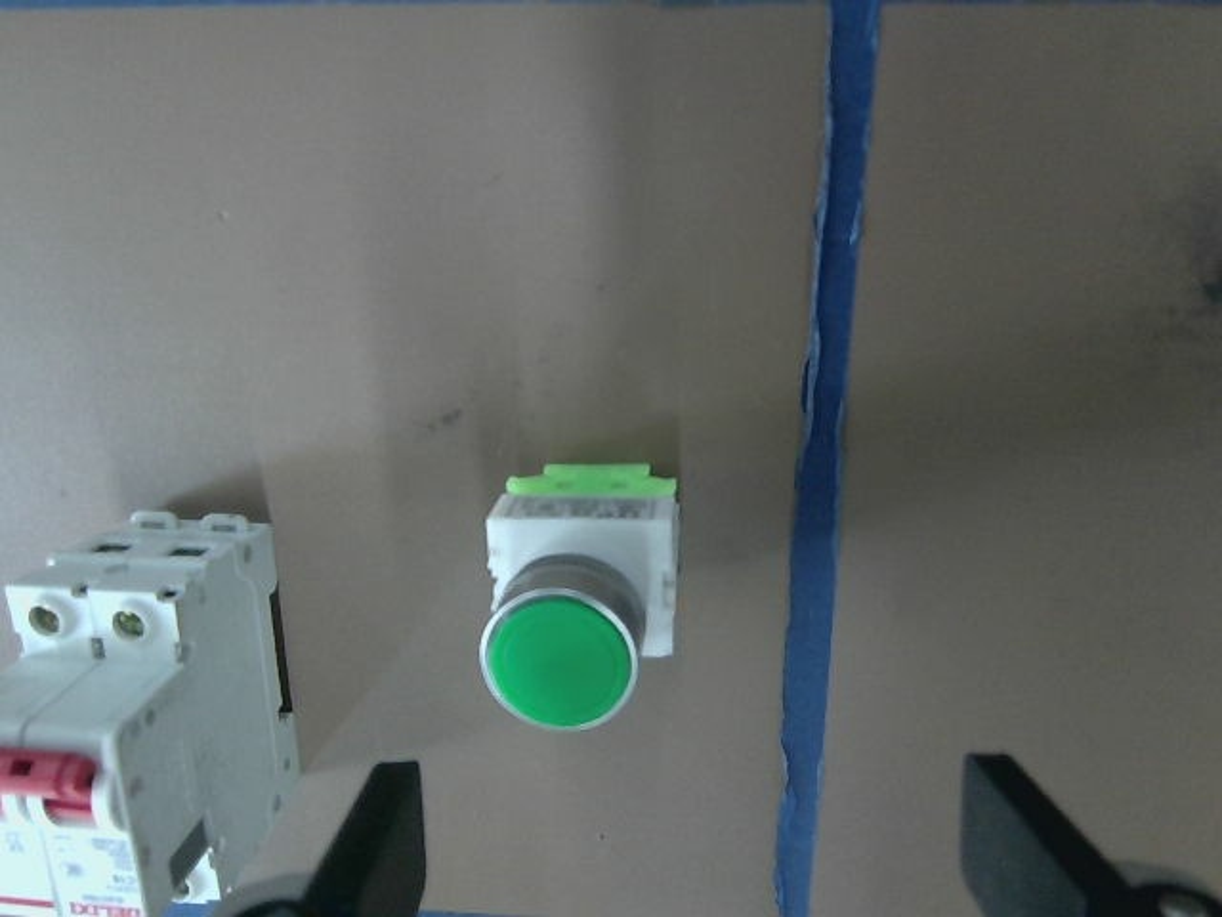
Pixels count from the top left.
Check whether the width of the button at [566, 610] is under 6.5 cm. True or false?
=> True.
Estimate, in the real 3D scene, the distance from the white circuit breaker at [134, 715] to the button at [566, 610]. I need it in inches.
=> 3
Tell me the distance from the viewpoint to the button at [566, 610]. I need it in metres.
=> 0.15
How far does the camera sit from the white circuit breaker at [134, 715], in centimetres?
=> 16
